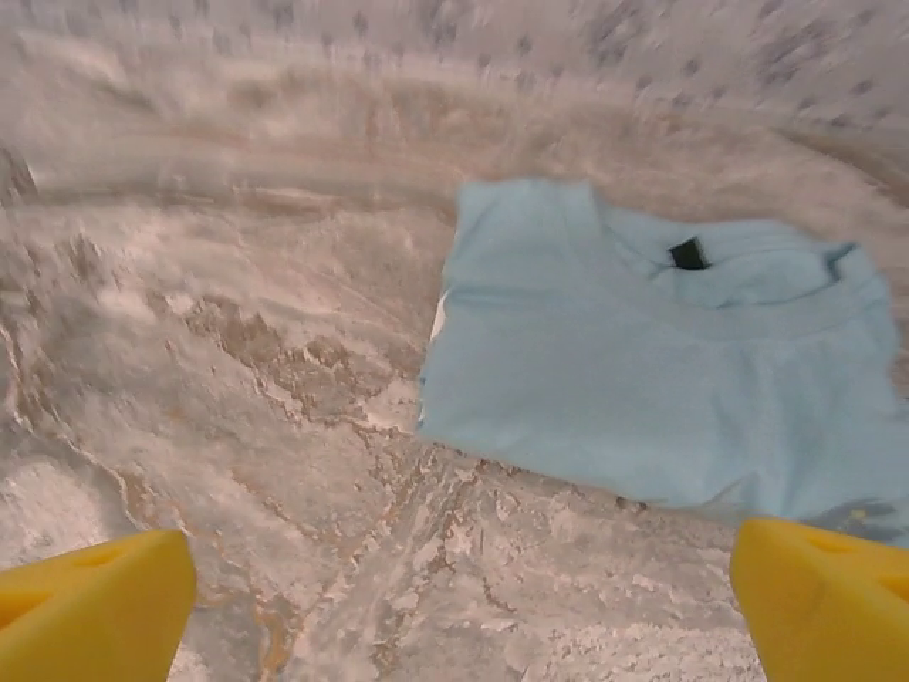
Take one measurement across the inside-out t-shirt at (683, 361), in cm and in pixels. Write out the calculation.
Actual size ≈ 14.9 cm
Edge pixels: (655, 504), (711, 223)
Apparent size = √((711 − 655)² + (504 − 223)²) = 287 px
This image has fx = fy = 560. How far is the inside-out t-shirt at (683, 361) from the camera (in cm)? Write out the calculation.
Depth = focal length × actual size ÷ apparent size = 560 × 14.9 ÷ 287 = 29.1 cm
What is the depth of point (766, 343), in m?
0.265
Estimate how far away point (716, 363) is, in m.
0.263
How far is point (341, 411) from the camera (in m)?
0.288
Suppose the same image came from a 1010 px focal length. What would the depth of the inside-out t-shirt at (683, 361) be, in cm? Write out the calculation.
Depth = focal length × actual size ÷ apparent size = 1010 × 14.9 ÷ 287 = 52.4 cm
